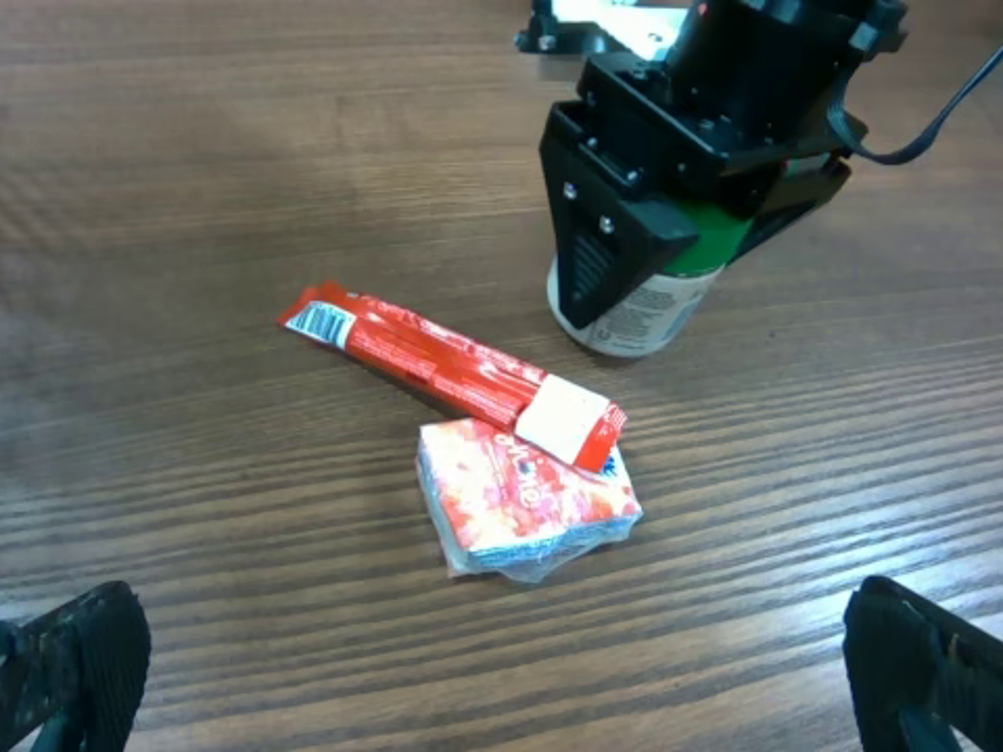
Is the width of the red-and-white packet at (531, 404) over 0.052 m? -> no
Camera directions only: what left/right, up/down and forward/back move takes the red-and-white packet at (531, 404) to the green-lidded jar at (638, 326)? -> 0.048 m right, 0.032 m up, 0.040 m forward
